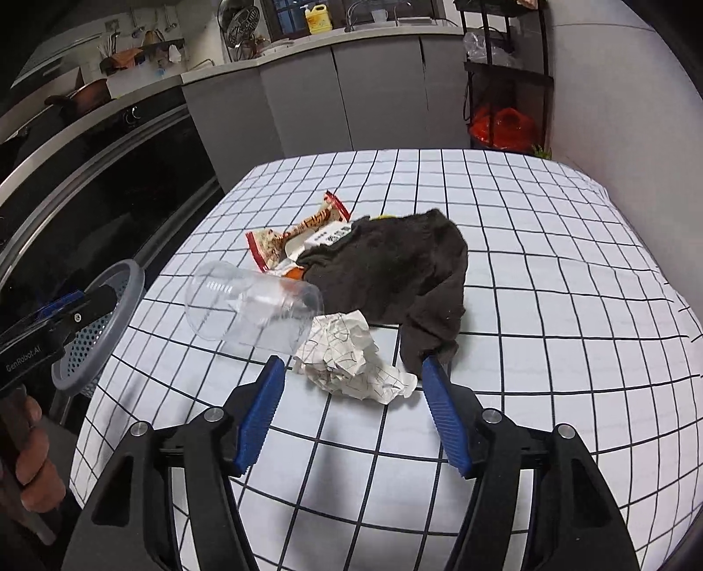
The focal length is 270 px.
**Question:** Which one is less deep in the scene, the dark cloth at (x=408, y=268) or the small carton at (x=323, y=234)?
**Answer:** dark cloth

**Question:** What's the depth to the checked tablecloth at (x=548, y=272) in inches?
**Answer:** 8.2

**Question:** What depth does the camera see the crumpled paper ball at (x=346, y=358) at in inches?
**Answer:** 5.5

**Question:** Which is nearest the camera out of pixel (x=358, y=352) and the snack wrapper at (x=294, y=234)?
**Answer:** pixel (x=358, y=352)

